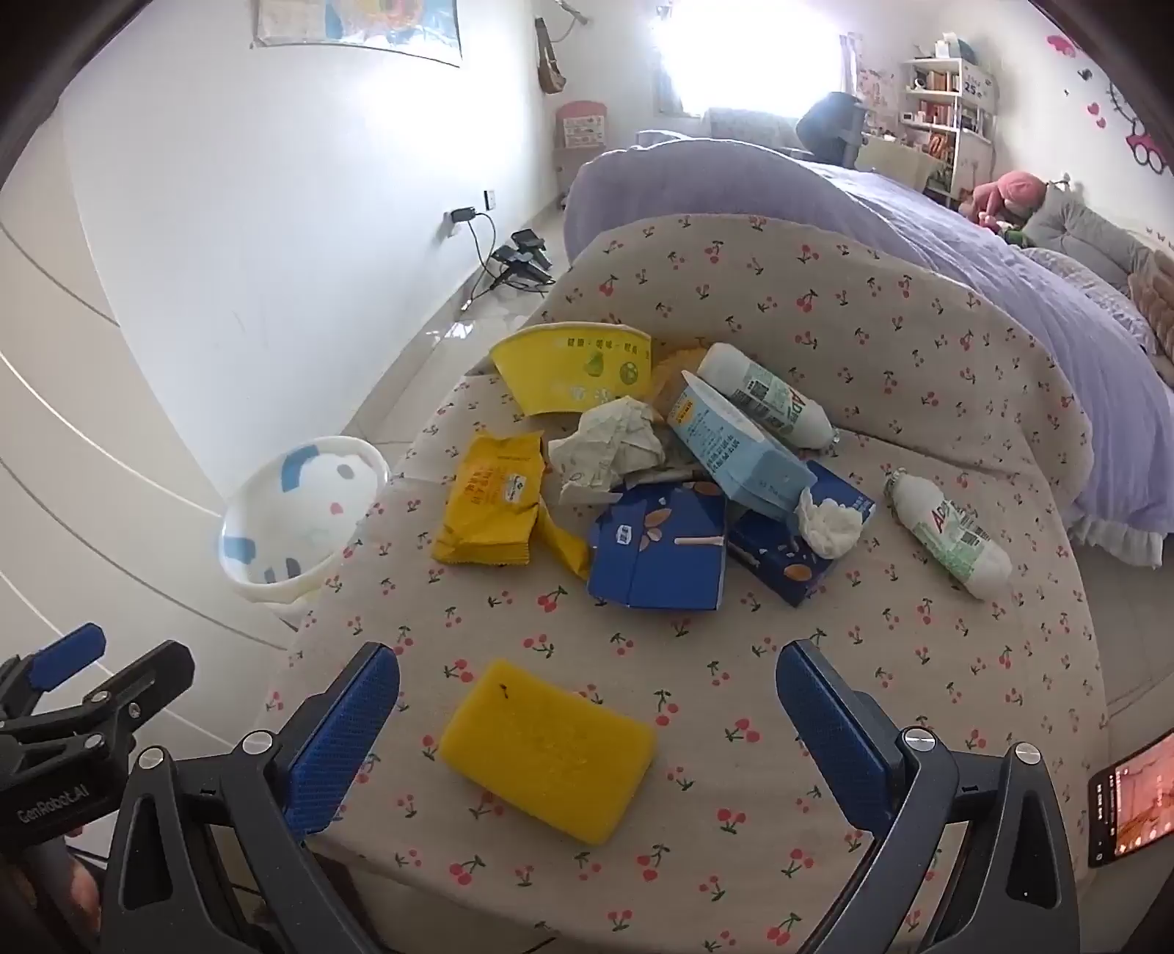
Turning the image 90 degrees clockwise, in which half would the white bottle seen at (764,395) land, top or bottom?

Bottom.

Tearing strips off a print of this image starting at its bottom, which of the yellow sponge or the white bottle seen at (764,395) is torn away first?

The yellow sponge.

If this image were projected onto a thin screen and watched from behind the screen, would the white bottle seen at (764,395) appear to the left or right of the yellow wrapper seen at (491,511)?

Left.

